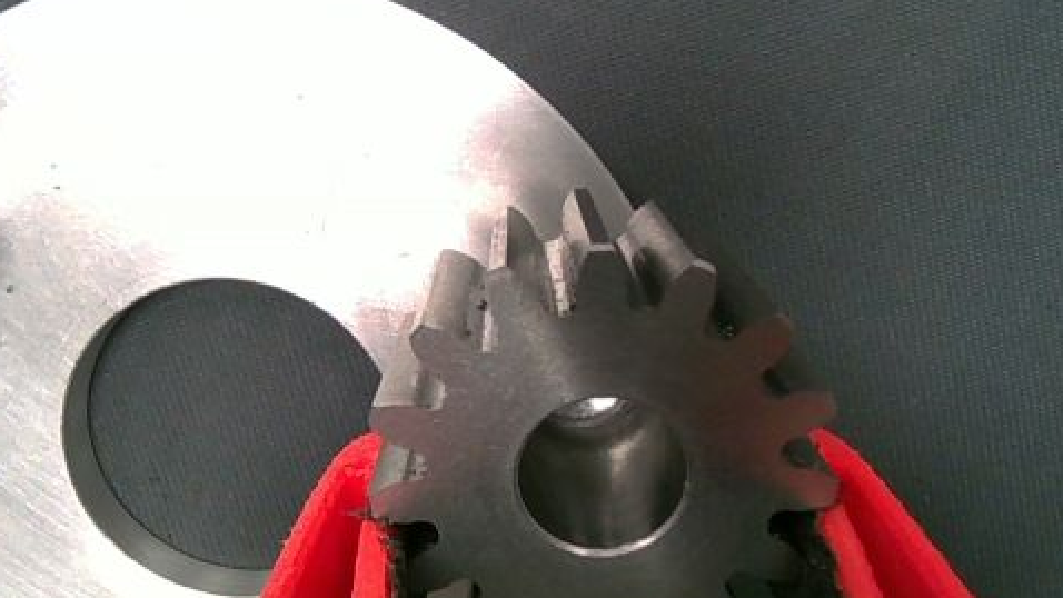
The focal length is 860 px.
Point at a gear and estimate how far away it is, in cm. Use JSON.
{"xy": [601, 452], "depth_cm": 8.6}
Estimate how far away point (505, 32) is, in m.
0.123
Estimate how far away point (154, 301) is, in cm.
12.7
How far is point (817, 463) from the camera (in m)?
0.076
